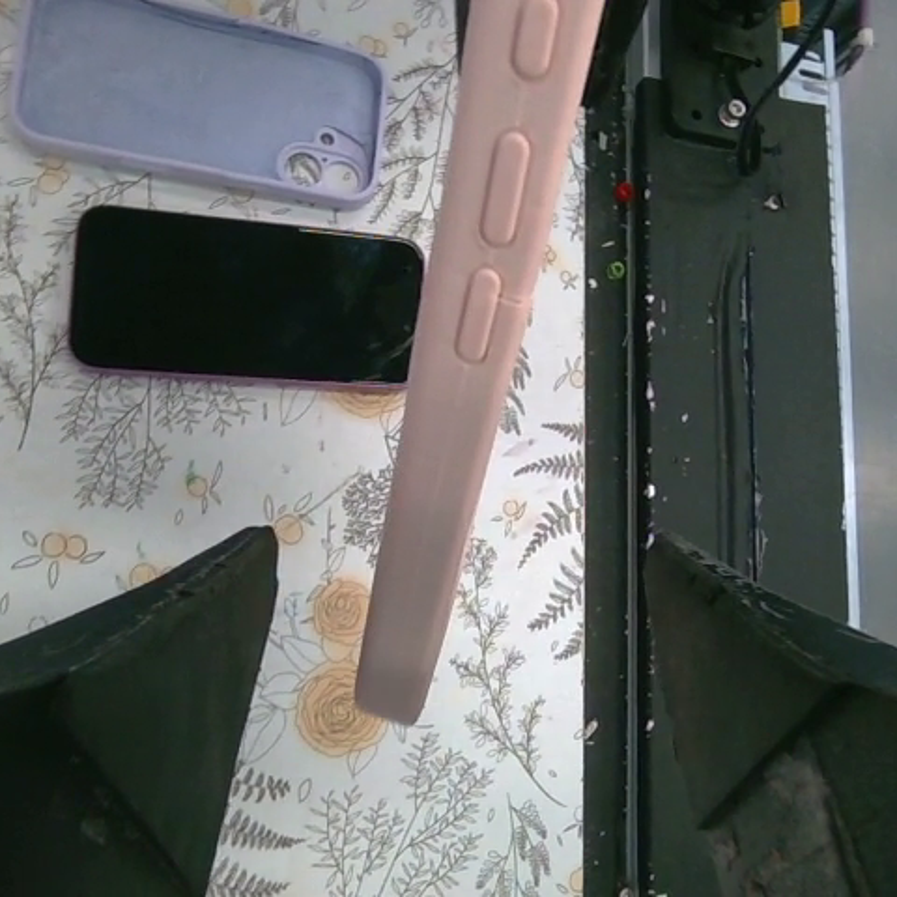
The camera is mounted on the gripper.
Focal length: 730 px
(1) What forward advance puts the fingertips level with the lilac silicone case near (150, 85), in cm? No need to be exact.
Solution: 24
(2) Identify whether the lilac silicone case near (150, 85) is left or right of the gripper in the image.
Solution: left
(3) How far would the fingers have to move in a straight line to touch the pink-rimmed phone near (527, 47), in cm? No need to be exact.
Solution: 10
